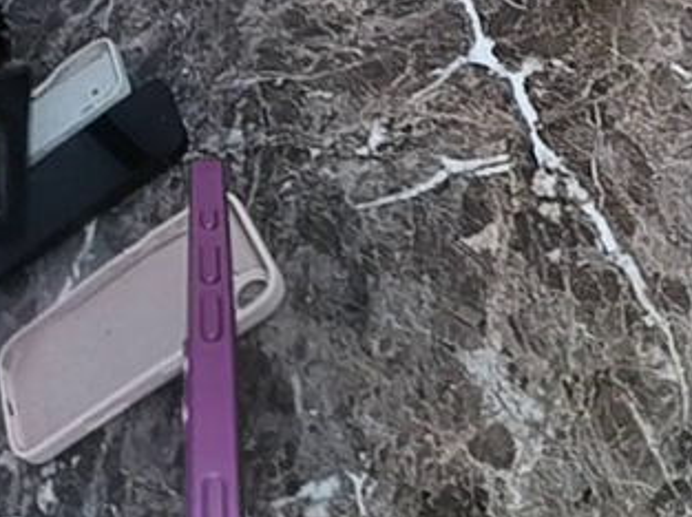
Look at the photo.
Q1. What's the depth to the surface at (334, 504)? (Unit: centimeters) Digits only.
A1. 26.6

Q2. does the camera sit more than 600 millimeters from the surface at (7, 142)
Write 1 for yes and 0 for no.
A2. 0

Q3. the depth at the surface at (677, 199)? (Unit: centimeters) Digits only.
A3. 27.6

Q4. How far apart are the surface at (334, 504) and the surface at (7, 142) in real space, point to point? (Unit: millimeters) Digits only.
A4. 190

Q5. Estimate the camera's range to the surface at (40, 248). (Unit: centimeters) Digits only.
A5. 39.7

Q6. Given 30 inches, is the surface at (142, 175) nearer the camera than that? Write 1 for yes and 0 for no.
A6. 1

